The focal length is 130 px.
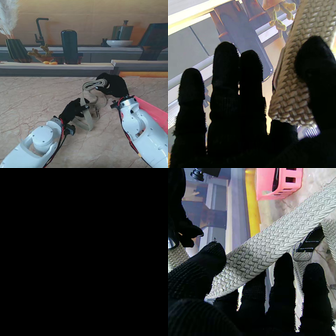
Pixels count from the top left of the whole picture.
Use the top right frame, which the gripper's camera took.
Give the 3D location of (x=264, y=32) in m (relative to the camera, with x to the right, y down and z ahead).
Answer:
(0.040, -0.170, 0.420)

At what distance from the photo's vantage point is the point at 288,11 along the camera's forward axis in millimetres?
473

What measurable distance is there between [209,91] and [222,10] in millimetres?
226

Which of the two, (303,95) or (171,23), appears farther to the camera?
(171,23)

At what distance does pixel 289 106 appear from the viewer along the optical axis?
3.52 inches

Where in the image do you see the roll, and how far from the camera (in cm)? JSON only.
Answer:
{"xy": [293, 81], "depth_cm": 8.9}

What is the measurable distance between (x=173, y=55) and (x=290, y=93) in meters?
0.301

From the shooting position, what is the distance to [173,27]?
288mm

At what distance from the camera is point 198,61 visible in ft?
1.044

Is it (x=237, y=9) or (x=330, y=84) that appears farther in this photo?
(x=237, y=9)

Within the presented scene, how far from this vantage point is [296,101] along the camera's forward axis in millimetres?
89

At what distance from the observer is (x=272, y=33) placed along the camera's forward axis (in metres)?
0.438

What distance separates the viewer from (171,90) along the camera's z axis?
28.8cm

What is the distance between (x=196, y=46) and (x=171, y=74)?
0.092m

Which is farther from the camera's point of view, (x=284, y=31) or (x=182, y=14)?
(x=284, y=31)

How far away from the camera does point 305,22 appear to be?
0.330ft

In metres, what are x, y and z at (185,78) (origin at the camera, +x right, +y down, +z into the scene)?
(-0.056, -0.005, 0.104)

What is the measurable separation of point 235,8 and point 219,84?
0.356 m
